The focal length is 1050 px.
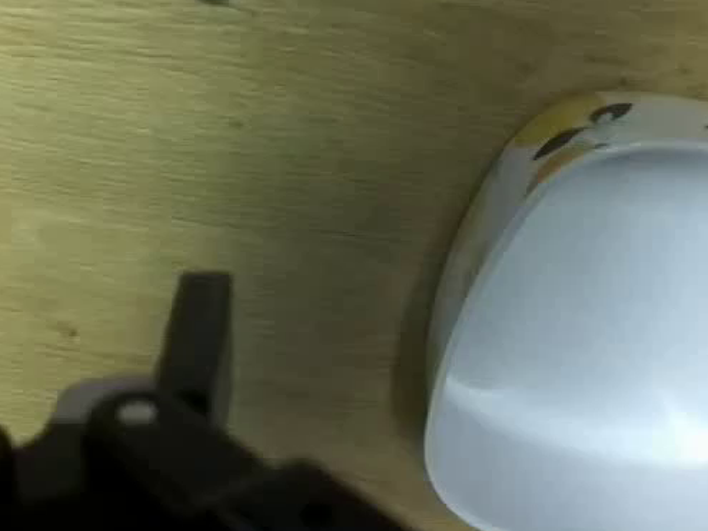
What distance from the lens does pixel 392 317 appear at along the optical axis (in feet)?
1.40

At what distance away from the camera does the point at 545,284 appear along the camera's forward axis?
416 millimetres

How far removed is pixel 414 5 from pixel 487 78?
38 millimetres

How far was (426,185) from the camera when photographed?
0.40 metres

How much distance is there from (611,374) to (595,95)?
4.91 inches

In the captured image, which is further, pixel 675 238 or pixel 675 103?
pixel 675 238

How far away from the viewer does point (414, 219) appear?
40.5 centimetres

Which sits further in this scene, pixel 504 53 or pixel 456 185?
pixel 456 185

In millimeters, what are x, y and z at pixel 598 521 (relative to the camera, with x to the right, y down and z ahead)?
(98, 103, 436)

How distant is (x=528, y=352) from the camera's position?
431 mm

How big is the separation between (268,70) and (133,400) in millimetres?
266

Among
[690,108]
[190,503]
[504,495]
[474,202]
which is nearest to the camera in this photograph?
[190,503]

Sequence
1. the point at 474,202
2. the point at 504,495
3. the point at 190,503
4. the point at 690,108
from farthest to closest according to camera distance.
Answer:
the point at 504,495, the point at 474,202, the point at 690,108, the point at 190,503

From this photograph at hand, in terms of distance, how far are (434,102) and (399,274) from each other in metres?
0.07

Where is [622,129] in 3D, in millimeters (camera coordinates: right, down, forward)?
(85, -44, 338)

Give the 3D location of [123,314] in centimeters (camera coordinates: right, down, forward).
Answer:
(-9.3, 1.9, 41.9)

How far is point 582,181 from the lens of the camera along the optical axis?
1.301ft

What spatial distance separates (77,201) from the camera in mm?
394

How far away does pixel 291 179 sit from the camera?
15.50 inches

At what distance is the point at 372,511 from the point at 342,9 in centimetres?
28.8

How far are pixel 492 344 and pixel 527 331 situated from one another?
1.5 centimetres

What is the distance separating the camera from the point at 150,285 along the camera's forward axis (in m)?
0.41

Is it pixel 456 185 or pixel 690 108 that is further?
pixel 456 185
